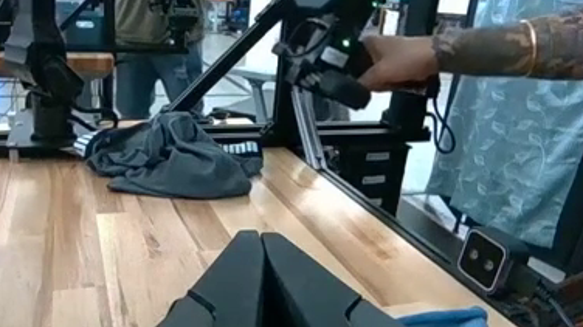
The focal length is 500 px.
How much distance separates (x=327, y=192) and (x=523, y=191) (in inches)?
82.29

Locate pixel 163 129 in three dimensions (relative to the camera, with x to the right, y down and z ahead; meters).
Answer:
(-0.182, -0.048, 0.695)

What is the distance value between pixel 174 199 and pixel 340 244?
0.218 metres

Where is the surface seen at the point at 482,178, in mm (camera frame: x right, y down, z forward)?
(973, 83, 2757)

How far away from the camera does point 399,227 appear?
632 mm

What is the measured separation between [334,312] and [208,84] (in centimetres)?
79.7

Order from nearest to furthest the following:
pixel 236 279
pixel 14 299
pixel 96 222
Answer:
pixel 236 279, pixel 14 299, pixel 96 222

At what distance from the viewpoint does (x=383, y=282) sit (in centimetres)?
50.3

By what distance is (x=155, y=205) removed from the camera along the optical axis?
60.6cm

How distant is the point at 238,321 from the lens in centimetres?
6.7

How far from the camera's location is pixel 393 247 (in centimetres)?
58.0

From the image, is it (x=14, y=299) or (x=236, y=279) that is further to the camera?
(x=14, y=299)

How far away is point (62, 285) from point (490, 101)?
255.9cm

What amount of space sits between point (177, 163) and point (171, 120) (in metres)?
0.089

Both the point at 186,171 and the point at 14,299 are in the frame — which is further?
the point at 186,171

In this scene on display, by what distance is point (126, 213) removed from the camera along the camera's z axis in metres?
0.578

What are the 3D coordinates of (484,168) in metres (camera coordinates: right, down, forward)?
(0.977, 0.027, 2.750)

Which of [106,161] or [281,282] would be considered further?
[106,161]

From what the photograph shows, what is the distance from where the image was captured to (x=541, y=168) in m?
2.416

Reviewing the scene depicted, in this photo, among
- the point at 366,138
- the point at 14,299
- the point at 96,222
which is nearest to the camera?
the point at 14,299

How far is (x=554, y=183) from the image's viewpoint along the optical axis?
2.365 metres

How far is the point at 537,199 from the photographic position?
2.459m

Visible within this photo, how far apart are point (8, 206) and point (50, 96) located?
18.3cm
